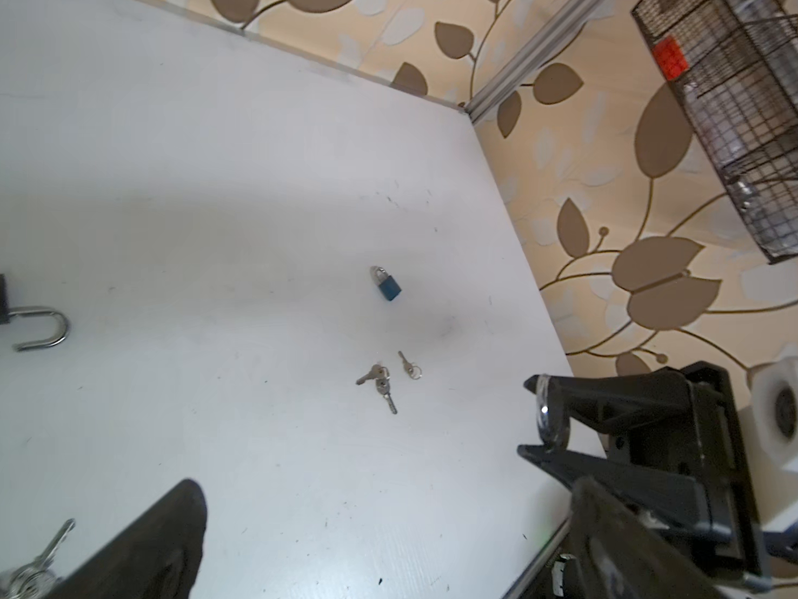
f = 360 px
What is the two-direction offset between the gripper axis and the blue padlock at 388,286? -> It's 0.4 cm to the right and 11.0 cm down in the gripper's frame.
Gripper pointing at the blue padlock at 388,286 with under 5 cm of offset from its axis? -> No
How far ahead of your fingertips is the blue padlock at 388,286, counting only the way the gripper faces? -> 35.2 cm from the fingertips.
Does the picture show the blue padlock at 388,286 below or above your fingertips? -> The blue padlock at 388,286 appears above the fingertips in the picture.
